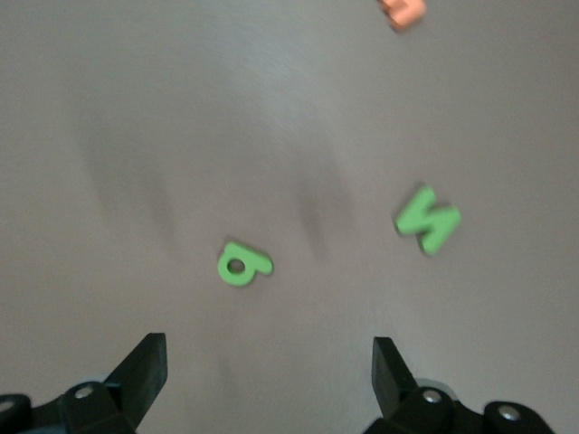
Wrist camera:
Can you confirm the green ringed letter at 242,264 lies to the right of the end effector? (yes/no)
no
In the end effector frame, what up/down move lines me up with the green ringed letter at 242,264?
Just 28 millimeters up.
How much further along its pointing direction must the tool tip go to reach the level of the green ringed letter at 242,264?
Approximately 68 millimeters.
